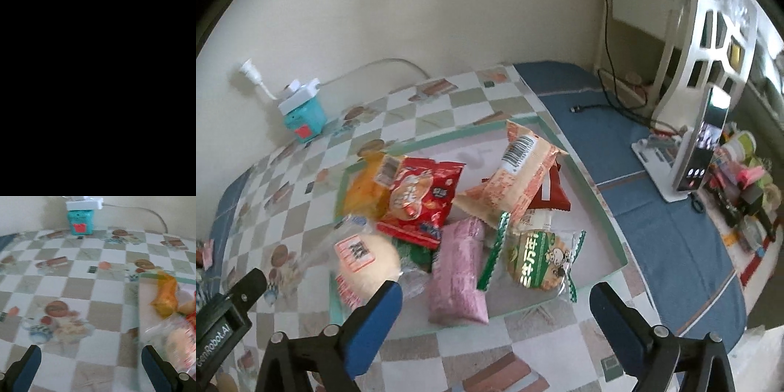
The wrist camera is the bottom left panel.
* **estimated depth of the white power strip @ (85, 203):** 15.2 in
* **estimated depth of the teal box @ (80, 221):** 16.8 in
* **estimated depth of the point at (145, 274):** 11.8 in
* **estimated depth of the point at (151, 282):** 12.4 in
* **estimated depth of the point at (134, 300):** 11.6 in
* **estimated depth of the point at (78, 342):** 9.6 in
